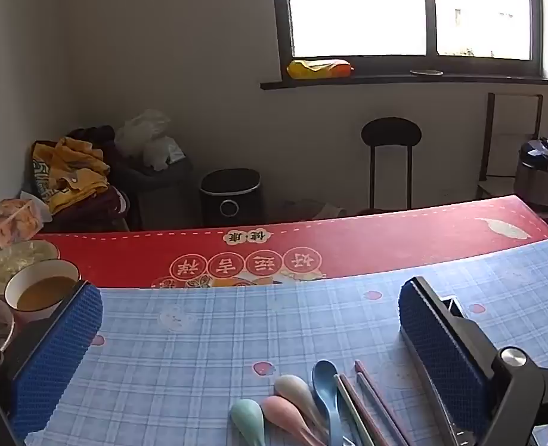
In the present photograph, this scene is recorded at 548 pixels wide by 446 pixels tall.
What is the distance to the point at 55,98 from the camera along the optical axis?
112.0 centimetres

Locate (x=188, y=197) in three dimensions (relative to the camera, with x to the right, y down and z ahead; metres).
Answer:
(-0.349, -0.102, 1.478)

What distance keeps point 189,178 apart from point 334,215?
613 mm

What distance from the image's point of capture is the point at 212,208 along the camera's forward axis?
51.74 inches

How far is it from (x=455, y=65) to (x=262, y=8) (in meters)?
0.931

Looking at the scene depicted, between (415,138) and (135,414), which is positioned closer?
(135,414)

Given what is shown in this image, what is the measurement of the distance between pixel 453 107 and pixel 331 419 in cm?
144.0

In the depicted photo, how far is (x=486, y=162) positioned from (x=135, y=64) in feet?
5.333

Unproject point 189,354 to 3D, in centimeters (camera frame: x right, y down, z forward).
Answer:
(-11.9, 19.4, 50.4)

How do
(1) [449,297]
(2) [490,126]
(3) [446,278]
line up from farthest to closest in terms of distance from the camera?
(2) [490,126] > (3) [446,278] > (1) [449,297]

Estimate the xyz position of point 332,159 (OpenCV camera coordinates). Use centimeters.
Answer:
(24.1, -25.5, 148.0)

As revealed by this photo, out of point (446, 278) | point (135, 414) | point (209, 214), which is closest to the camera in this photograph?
point (135, 414)

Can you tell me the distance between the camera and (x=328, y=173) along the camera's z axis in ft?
4.942

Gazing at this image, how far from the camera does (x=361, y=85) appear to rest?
1345mm

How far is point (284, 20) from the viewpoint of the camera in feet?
4.206

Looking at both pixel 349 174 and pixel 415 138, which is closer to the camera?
pixel 415 138

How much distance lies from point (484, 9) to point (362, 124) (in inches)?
35.58

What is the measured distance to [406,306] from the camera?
10.9 cm

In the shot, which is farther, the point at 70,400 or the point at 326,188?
the point at 326,188

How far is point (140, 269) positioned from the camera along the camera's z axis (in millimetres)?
685

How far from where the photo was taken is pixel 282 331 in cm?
53.9

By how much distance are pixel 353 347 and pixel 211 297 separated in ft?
0.834

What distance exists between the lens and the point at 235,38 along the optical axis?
1.244m
